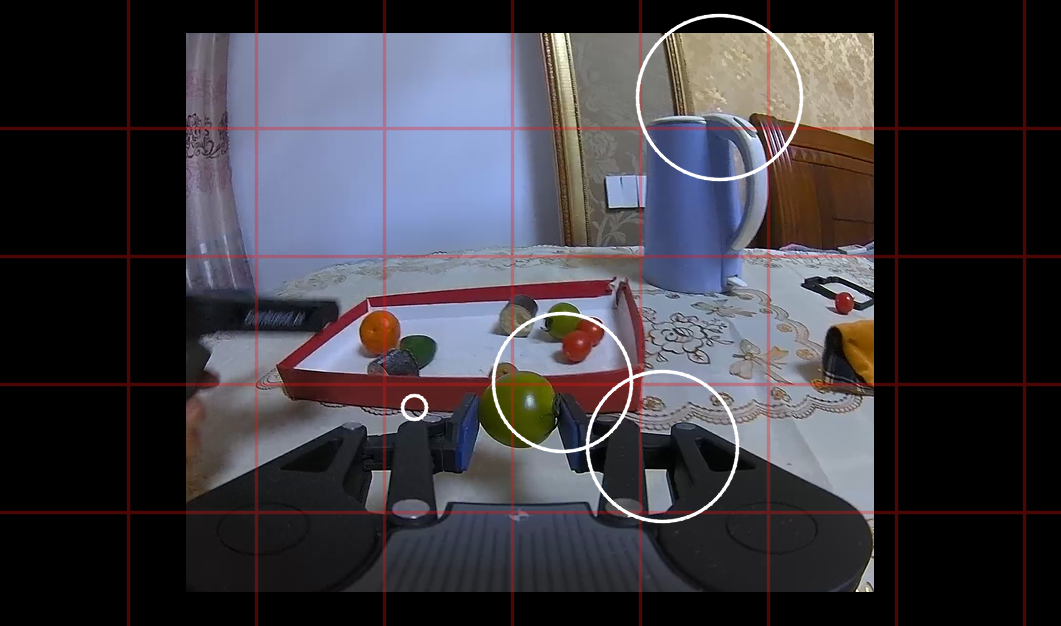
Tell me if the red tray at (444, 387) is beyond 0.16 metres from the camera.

Yep

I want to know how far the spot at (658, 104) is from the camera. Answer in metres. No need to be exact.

0.87

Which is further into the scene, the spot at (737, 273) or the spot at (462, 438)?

spot at (737, 273)

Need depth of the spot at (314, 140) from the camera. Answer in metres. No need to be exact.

0.99

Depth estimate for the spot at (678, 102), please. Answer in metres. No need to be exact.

0.85

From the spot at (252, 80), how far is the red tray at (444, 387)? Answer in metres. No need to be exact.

1.54

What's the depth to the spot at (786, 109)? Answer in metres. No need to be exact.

0.87

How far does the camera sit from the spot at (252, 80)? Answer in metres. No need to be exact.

0.88

